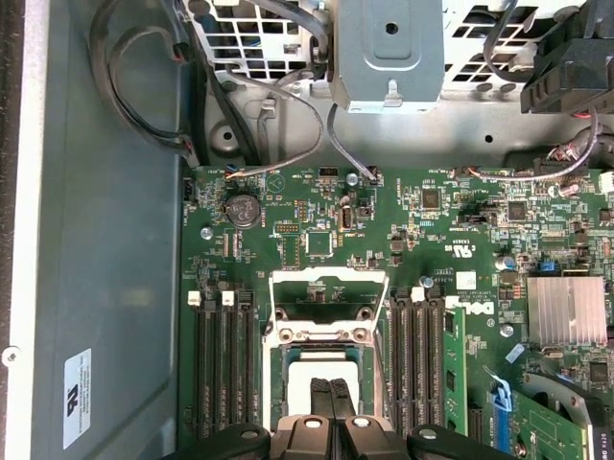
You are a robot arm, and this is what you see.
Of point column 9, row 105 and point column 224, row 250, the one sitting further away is point column 224, row 250.
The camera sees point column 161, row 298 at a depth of two hundred twenty millimetres.
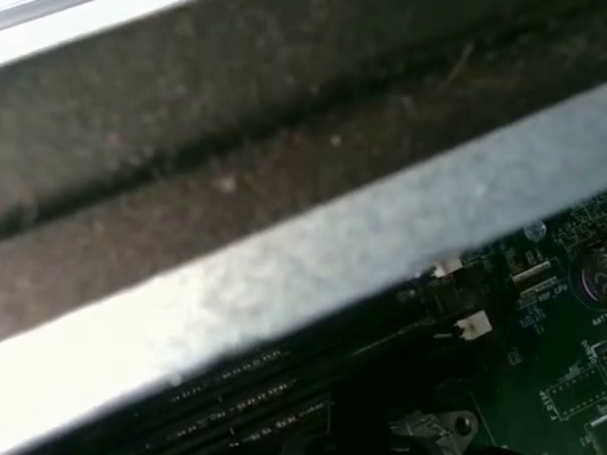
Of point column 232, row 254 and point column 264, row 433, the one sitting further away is point column 264, row 433.
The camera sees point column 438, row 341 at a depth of one hundred seventy-two millimetres.
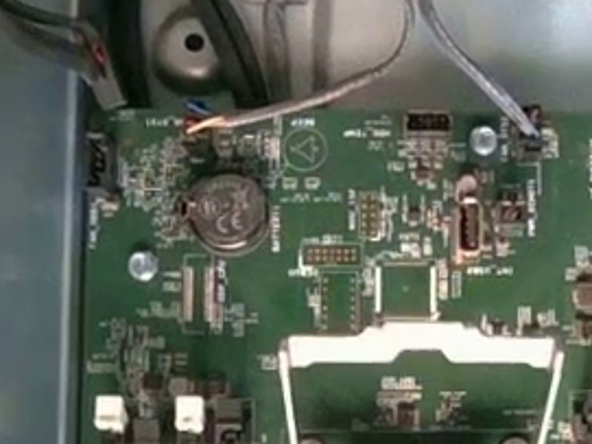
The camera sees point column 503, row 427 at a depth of two hundred twenty-seven millimetres.
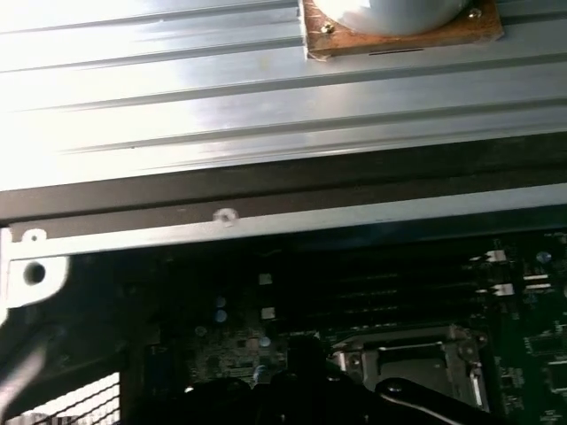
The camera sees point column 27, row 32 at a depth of three hundred thirteen millimetres.
